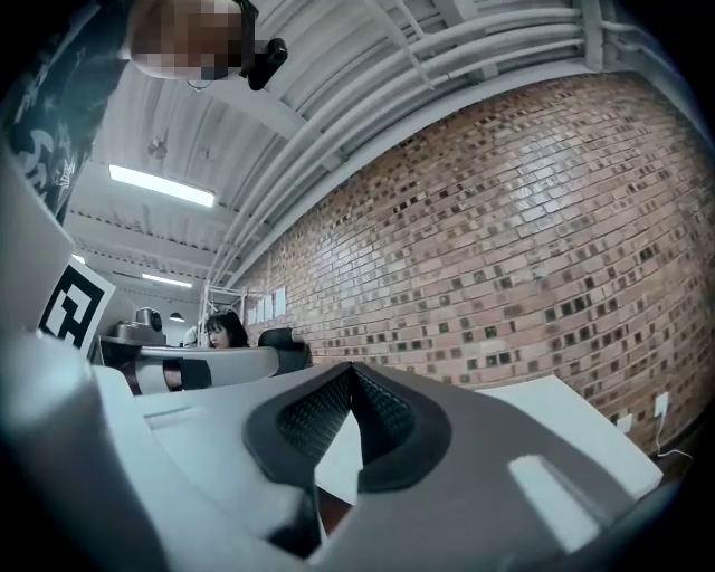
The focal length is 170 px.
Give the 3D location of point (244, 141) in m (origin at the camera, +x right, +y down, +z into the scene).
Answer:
(-1.094, -1.333, 1.168)

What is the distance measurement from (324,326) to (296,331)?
0.351 metres

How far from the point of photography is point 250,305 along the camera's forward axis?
6.798ft

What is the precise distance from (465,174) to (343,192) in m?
0.901

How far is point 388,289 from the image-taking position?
876mm

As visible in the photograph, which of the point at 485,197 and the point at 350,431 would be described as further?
the point at 485,197

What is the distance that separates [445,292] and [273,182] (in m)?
2.063

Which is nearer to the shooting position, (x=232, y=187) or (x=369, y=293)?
(x=369, y=293)

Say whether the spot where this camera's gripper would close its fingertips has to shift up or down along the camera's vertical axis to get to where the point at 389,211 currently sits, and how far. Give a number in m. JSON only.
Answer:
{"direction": "up", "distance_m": 0.457}

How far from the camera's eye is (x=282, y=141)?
1.290 metres

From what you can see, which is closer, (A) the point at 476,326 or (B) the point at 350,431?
(B) the point at 350,431

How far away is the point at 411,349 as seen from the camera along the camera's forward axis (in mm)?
736

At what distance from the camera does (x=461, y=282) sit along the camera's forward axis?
655 mm

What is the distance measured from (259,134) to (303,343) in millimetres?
1910

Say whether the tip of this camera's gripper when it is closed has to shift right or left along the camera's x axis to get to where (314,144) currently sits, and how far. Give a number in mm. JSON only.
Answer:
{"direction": "left", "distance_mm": 317}

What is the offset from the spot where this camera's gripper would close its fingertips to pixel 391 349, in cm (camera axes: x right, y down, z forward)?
(18.0, 30.0, 69.1)

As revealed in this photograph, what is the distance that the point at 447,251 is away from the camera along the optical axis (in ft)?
2.352

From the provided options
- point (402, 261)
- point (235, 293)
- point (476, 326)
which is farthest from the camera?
point (235, 293)

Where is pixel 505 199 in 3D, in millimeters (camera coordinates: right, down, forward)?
(667, -357, 567)

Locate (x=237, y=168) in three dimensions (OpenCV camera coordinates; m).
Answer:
(-1.318, -1.220, 1.420)

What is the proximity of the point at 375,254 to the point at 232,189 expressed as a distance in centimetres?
202.9

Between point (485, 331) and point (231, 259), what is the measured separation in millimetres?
3293

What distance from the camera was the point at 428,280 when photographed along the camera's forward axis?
751 mm

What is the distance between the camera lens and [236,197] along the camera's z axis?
5.838ft

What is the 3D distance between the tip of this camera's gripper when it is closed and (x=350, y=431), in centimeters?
51.6

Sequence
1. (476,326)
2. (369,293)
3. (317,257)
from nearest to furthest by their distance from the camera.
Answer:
(476,326), (369,293), (317,257)

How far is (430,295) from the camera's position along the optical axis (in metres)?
0.732
